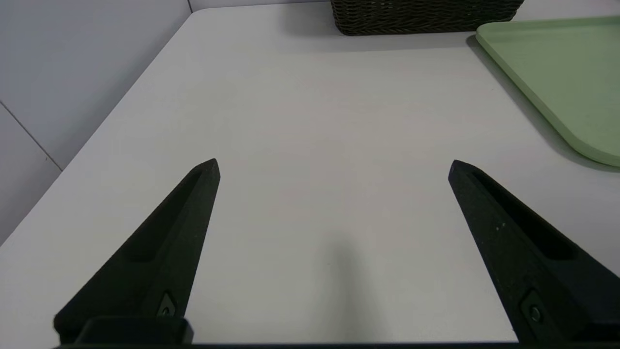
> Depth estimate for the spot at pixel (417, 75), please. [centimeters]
The camera is 34.8 cm from the spot at pixel (417, 75).
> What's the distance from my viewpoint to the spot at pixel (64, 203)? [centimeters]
24.7 cm, roughly.
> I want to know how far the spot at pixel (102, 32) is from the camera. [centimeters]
It's 34.8 cm away.
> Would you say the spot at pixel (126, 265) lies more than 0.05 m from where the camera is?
Yes.
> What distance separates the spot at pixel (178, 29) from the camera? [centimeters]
The spot at pixel (178, 29) sits about 50.8 cm away.
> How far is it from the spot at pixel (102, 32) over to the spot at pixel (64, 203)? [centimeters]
approx 21.3 cm
